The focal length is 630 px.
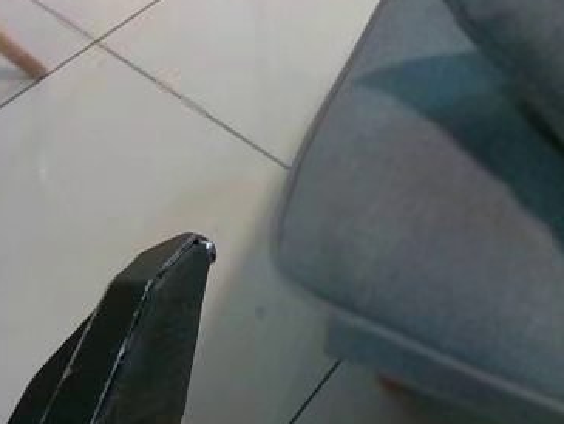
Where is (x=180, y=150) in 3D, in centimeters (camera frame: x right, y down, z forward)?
(-13.2, -8.2, 84.9)

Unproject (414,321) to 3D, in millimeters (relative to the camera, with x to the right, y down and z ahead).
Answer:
(68, 55, 316)

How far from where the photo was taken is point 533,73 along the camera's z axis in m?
0.270

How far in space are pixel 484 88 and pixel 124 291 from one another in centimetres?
30.2

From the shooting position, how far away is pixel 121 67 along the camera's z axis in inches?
36.78

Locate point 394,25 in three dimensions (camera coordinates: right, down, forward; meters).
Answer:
(0.074, -0.123, 0.406)

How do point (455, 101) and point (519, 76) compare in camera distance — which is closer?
point (519, 76)

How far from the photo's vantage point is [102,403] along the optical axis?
73 mm

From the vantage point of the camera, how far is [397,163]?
340mm

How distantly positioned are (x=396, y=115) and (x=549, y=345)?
150 mm

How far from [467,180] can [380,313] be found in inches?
3.27

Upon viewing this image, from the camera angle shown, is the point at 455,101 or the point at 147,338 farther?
the point at 455,101

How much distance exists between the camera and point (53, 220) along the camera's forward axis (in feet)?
2.656

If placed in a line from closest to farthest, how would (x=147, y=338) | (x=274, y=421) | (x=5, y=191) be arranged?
(x=147, y=338)
(x=274, y=421)
(x=5, y=191)

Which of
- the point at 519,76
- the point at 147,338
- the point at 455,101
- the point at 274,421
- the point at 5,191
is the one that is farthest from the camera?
the point at 5,191

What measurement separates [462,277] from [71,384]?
25.9 cm

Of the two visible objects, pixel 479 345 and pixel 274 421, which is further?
pixel 274 421

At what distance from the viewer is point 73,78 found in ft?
3.043

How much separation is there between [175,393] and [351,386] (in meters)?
0.610

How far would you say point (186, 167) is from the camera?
2.740ft

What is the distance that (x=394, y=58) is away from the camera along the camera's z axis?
38.5 centimetres

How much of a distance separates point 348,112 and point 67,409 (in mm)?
316

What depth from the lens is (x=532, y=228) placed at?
0.303 m
